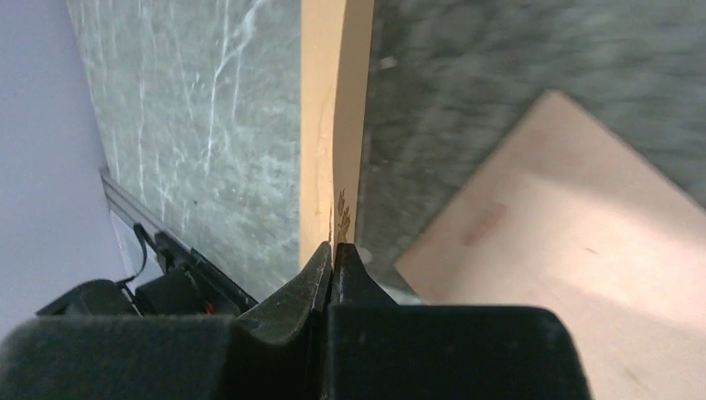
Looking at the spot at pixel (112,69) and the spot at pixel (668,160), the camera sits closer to the spot at pixel (668,160).
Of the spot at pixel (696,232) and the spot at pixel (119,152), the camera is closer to the spot at pixel (696,232).
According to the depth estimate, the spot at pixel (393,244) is 25cm from the camera.
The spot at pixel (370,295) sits 9cm from the camera.
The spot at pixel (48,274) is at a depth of 63cm.
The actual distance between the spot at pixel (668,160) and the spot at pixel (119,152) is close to 60cm.
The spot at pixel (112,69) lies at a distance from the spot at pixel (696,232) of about 55cm.
